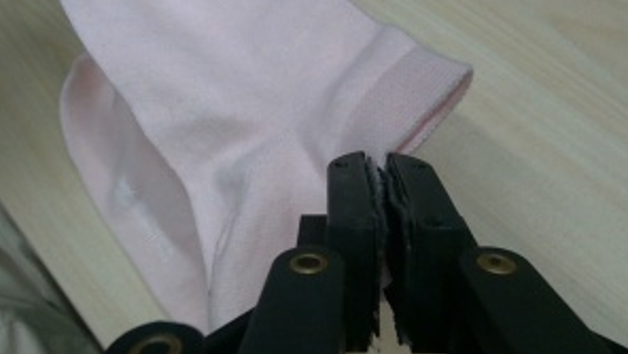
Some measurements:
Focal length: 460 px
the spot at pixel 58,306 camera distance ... 28.6 cm
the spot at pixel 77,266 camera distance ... 20.9 cm
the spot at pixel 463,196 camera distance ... 19.0 cm
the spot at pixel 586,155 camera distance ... 18.6 cm
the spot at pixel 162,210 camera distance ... 20.7 cm
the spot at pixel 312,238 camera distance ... 8.4 cm
